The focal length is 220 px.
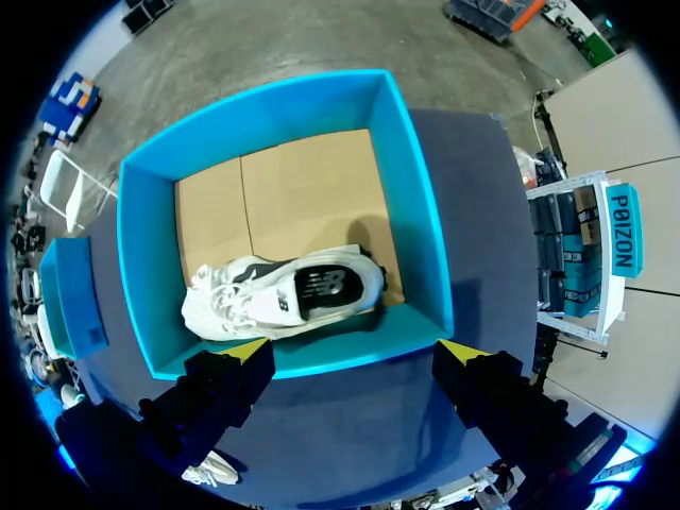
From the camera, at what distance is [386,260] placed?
33.1cm

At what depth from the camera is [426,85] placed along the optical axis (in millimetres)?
1072

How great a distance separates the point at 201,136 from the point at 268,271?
205 mm

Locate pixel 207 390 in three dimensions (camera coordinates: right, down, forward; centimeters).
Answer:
(-5.0, 4.4, 5.4)

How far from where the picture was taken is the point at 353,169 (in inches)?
12.59

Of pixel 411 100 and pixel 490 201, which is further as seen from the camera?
pixel 411 100

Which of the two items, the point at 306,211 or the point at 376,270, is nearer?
the point at 376,270

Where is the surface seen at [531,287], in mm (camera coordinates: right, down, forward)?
(378, 56, 366)

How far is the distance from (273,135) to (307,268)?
0.676 ft

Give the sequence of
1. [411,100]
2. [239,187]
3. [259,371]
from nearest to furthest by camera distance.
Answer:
[259,371]
[239,187]
[411,100]

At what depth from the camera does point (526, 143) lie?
1.15m

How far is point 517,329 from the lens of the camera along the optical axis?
0.37 meters

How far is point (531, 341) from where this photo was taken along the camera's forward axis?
0.37m

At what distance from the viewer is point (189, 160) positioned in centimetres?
25.0

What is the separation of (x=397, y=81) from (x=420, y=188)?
54.86 inches

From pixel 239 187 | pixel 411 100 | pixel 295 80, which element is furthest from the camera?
pixel 411 100

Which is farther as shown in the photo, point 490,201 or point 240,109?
point 490,201

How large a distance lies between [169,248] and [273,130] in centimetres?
24.8

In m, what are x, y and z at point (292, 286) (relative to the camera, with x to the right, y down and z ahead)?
(-0.061, 0.025, 0.215)

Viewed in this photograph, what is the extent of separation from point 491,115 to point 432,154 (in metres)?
0.21

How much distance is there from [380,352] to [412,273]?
0.387ft

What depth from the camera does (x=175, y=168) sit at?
249 millimetres

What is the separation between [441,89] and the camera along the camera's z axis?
3.538ft
